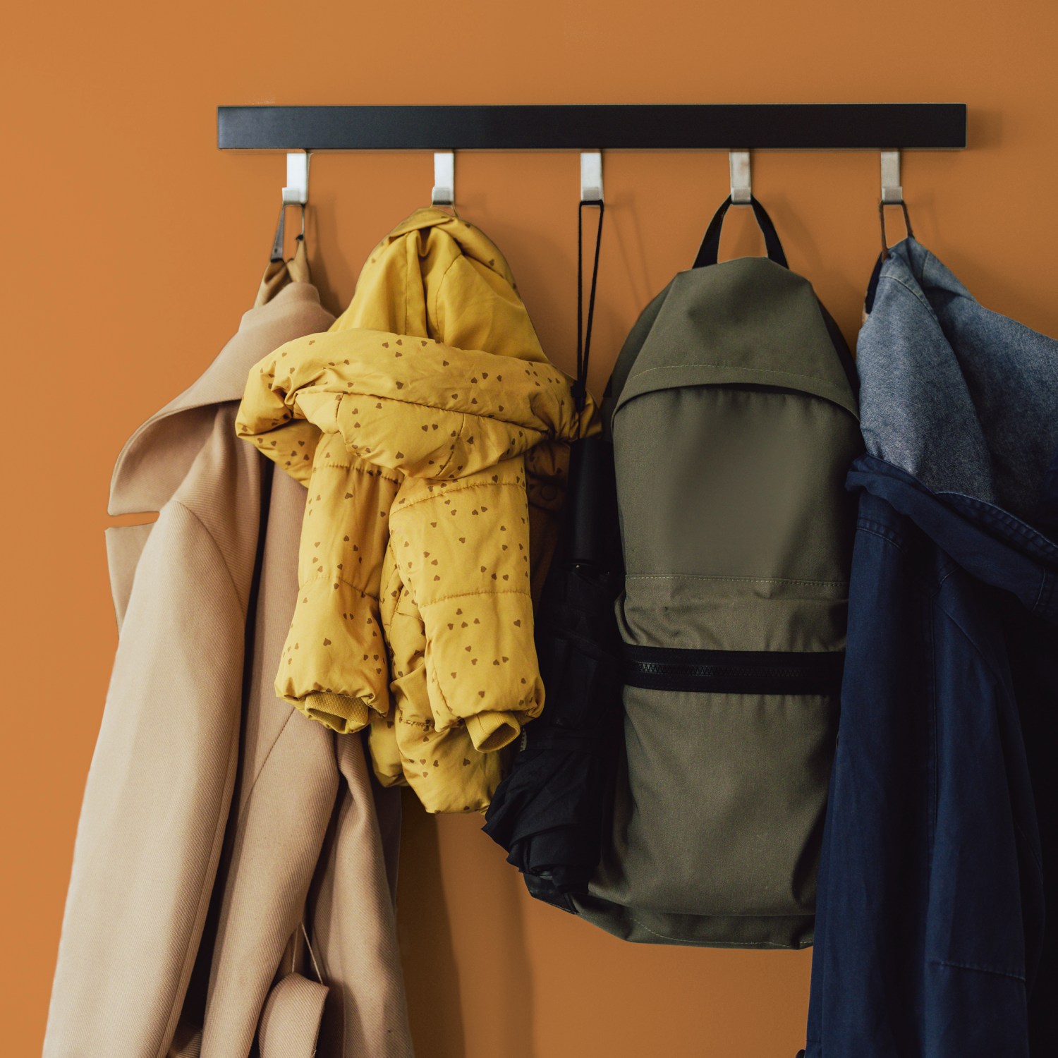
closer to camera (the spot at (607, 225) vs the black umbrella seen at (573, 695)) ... The black umbrella seen at (573, 695)
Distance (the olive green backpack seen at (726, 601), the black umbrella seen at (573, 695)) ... 4.8 in
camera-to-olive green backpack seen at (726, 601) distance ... 33.5 in
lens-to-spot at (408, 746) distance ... 34.7 in
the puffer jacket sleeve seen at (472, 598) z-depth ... 33.2 in
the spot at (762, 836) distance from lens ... 33.1 in
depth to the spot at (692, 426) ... 34.1 in
